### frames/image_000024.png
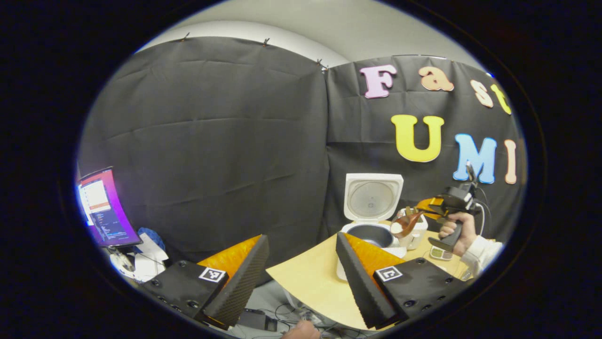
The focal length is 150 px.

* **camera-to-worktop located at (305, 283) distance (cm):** 44
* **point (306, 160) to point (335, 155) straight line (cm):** 26
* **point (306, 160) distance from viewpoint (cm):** 107
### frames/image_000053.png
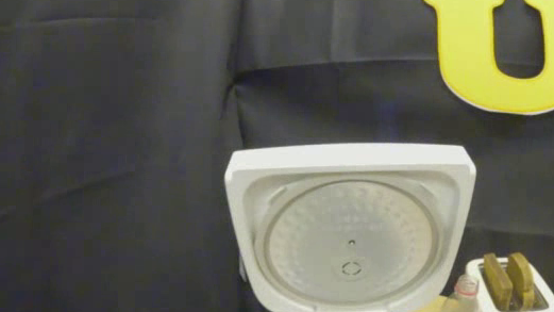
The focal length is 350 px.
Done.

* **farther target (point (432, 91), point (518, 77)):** point (432, 91)
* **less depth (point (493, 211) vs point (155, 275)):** point (493, 211)
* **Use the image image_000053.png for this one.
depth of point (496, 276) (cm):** 41
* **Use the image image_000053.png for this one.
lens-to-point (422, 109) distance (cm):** 68
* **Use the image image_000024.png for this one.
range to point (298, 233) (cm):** 107
